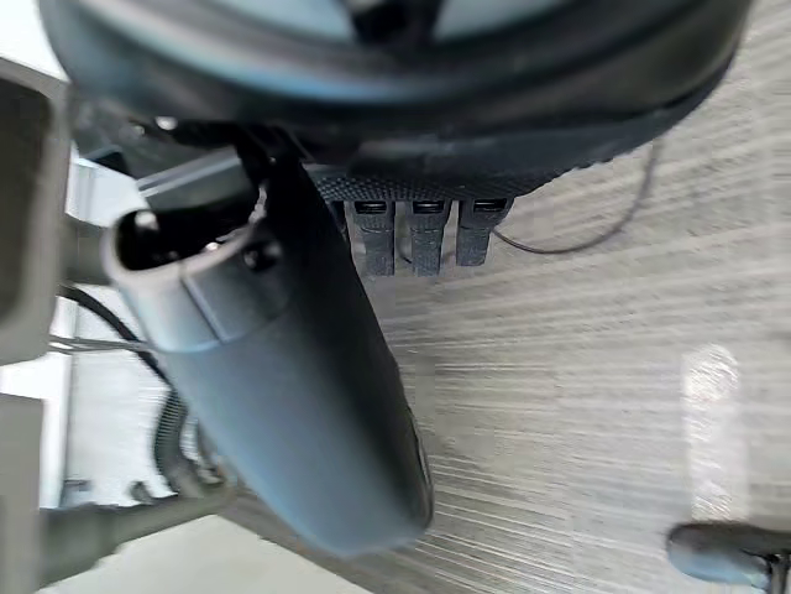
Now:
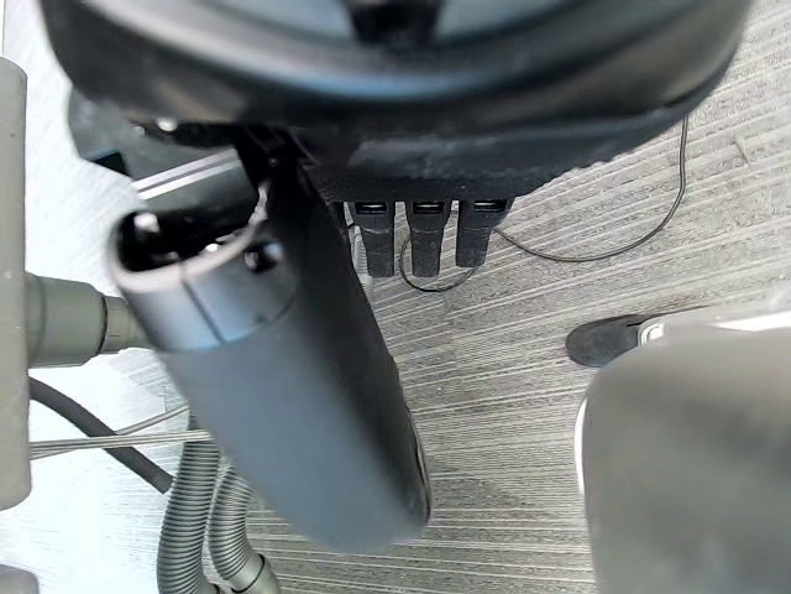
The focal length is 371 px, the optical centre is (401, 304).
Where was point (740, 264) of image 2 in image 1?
[685, 272]
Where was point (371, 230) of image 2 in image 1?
on the gripper
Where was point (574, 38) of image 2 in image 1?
on the gripper
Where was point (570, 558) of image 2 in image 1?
[495, 505]
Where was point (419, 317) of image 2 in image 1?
[409, 284]
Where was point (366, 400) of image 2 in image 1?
on the gripper
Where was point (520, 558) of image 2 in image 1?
[458, 498]
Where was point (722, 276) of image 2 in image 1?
[666, 282]
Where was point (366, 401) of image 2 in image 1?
on the gripper
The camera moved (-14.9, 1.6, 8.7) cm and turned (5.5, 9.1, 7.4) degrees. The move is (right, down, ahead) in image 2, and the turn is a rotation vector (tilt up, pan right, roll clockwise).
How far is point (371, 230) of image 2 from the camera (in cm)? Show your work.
Match in image 1: it moves with the camera, so can't triangulate
Depth by eye ≈ 14.8 cm
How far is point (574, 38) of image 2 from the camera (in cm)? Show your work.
Match in image 1: it moves with the camera, so can't triangulate
Depth by eye ≈ 4.1 cm
